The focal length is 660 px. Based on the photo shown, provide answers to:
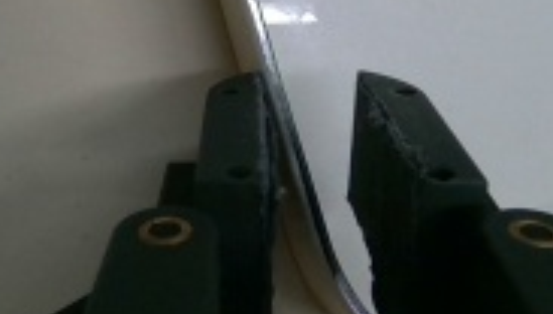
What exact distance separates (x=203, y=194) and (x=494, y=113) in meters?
0.117

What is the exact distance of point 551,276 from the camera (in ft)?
0.212

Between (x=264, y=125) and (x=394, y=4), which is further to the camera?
(x=394, y=4)

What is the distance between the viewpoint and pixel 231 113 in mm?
90

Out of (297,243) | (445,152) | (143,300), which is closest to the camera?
(143,300)

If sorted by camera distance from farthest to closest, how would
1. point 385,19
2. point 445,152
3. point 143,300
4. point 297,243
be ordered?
point 385,19, point 297,243, point 445,152, point 143,300

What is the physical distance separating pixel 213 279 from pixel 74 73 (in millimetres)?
66

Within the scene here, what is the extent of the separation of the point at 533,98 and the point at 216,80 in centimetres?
9.7

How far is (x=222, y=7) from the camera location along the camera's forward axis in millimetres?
131

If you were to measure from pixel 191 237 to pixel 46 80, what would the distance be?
0.058 m

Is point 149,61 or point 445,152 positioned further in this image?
point 149,61

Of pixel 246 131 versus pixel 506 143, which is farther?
pixel 506 143

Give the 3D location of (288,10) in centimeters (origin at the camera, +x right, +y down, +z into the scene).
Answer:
(0.3, -3.2, 14.2)

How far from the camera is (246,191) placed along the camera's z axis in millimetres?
74

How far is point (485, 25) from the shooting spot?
6.98 inches

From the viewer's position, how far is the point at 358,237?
0.411 feet

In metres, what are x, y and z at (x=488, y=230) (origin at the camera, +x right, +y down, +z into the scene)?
(0.022, 0.008, 0.072)

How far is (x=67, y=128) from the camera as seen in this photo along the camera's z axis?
0.112 meters

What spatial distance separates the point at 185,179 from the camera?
8.9 cm

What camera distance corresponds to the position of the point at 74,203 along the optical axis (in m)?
0.110

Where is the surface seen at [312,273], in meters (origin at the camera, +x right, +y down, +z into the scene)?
(0.006, 0.018, 0.106)
